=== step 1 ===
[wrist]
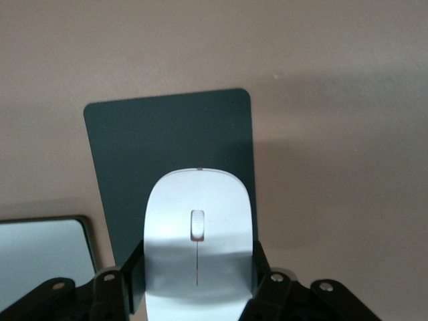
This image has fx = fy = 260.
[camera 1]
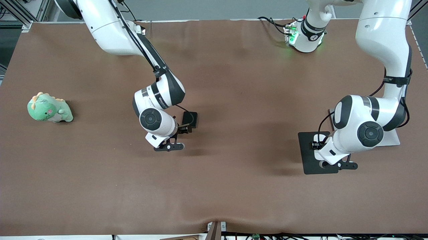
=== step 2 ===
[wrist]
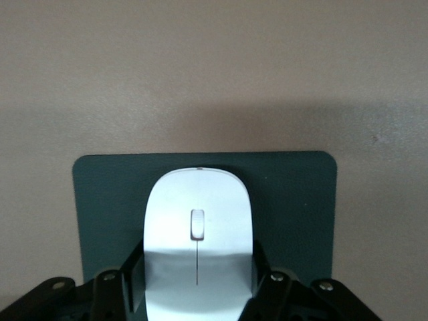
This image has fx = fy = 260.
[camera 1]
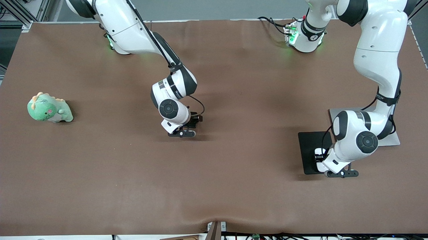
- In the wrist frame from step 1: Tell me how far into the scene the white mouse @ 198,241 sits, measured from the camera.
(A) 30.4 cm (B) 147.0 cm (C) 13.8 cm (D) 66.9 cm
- (C) 13.8 cm
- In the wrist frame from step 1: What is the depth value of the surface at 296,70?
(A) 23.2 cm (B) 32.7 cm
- (A) 23.2 cm
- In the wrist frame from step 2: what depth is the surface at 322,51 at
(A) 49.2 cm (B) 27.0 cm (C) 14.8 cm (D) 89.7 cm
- (C) 14.8 cm
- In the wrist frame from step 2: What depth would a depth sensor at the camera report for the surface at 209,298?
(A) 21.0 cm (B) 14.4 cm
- (B) 14.4 cm
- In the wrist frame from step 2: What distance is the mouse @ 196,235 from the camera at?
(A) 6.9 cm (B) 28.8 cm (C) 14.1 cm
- (C) 14.1 cm
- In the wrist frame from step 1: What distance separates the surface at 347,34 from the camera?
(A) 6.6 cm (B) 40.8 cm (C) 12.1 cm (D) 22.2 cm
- (D) 22.2 cm
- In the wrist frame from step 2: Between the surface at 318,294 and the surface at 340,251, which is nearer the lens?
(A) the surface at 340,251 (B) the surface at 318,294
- (B) the surface at 318,294
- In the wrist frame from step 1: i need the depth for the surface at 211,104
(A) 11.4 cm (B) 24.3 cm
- (B) 24.3 cm
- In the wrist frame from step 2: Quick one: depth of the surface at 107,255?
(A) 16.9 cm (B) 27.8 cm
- (A) 16.9 cm
